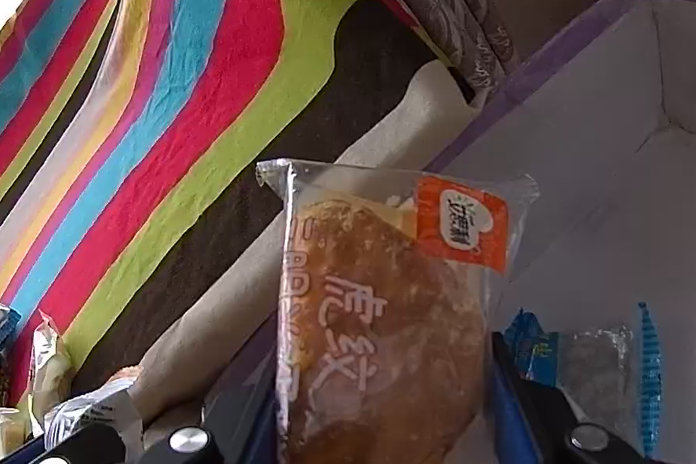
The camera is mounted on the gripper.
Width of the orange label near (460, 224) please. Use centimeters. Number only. 2.5
